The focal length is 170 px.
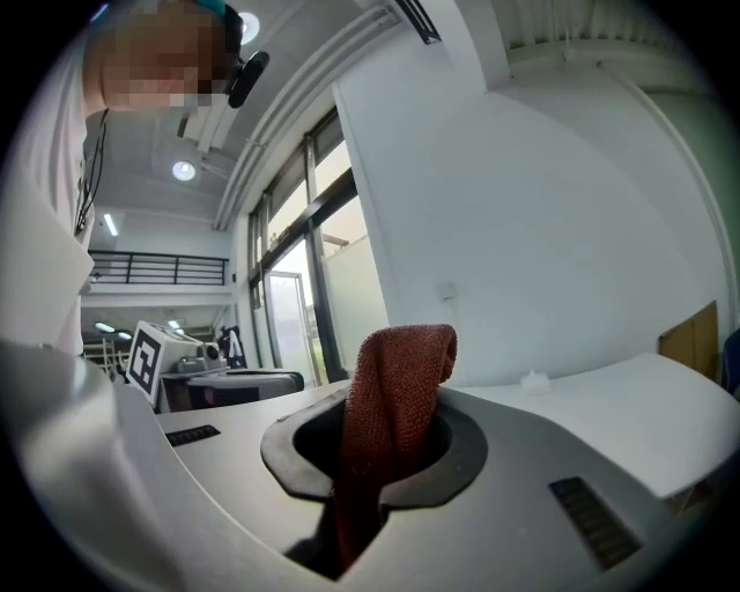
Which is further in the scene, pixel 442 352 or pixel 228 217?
pixel 228 217

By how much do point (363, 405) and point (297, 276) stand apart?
11.214ft

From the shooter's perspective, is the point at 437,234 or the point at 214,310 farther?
the point at 214,310

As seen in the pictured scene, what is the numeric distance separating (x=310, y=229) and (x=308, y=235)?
0.08 meters

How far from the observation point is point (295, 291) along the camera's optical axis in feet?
10.03

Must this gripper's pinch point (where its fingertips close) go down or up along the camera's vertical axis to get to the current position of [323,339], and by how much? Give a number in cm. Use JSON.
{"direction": "down", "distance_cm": 40.1}

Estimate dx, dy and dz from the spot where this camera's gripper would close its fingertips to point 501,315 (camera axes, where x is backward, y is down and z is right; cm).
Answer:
(-58.1, 3.6, 57.3)

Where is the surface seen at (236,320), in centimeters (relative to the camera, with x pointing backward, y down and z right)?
(-318.7, 55.2, -300.7)

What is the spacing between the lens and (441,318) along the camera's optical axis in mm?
853

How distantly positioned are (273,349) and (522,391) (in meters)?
3.04

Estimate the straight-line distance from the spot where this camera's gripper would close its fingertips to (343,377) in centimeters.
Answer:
175.4

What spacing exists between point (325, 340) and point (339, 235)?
3.833 feet

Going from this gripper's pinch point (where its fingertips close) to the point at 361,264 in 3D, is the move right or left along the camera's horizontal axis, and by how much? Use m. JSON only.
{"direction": "left", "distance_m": 0.121}

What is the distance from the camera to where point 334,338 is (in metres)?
1.74

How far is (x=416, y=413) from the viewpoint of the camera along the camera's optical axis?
2.41 inches

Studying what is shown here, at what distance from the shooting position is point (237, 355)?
8.709 feet

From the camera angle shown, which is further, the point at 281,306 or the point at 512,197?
the point at 281,306

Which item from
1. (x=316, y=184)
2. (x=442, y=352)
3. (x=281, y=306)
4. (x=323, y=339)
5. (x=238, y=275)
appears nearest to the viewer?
(x=442, y=352)

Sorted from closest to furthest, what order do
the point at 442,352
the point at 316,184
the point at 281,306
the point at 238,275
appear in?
the point at 442,352 → the point at 316,184 → the point at 281,306 → the point at 238,275

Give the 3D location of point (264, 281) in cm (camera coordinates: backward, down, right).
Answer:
(-277.4, -24.4, -195.8)

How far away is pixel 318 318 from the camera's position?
1779mm

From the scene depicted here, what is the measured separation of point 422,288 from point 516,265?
0.47 m

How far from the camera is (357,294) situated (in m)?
1.58

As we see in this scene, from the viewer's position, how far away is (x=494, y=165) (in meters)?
0.66

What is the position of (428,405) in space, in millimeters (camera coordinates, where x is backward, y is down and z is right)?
(-63, 45, 22)

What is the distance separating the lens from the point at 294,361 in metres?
2.71

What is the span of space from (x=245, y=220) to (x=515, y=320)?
5245 mm
